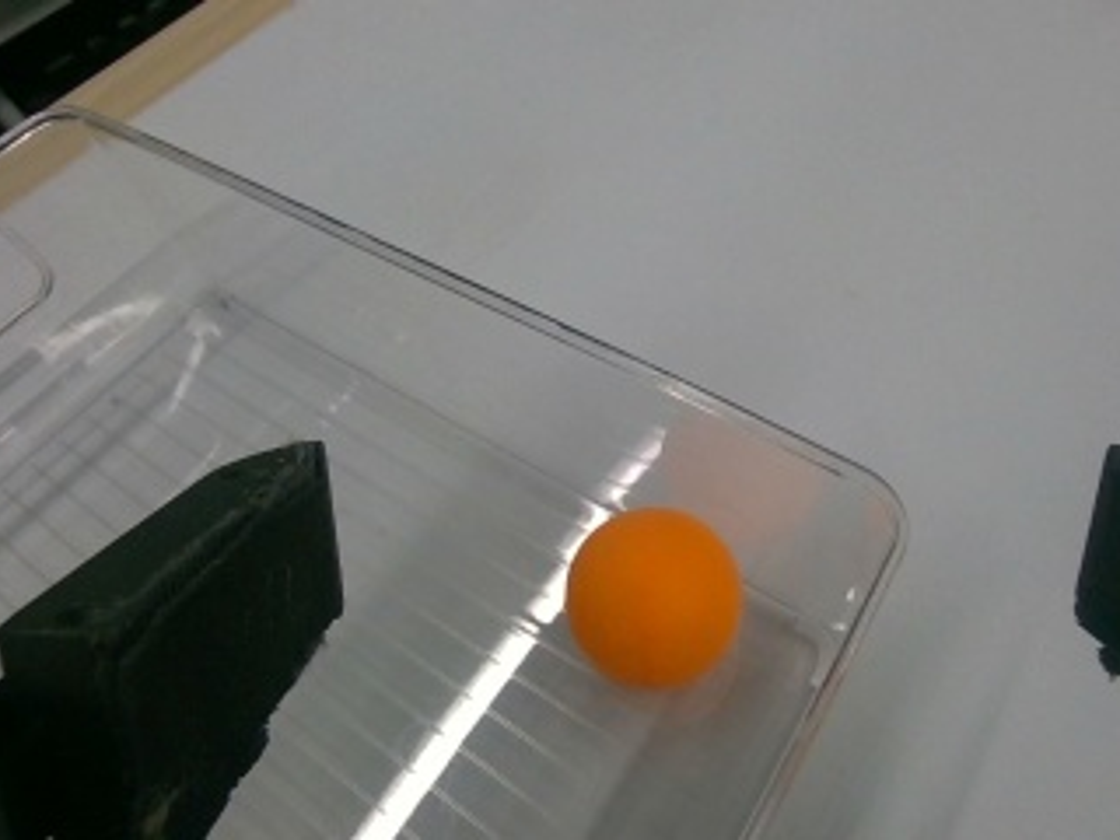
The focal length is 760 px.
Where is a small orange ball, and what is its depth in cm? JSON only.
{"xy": [652, 575], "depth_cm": 16.2}
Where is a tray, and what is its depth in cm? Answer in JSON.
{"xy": [159, 323], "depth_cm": 27.8}
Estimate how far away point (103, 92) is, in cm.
40.6
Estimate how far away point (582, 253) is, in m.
0.276
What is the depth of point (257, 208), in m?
0.200
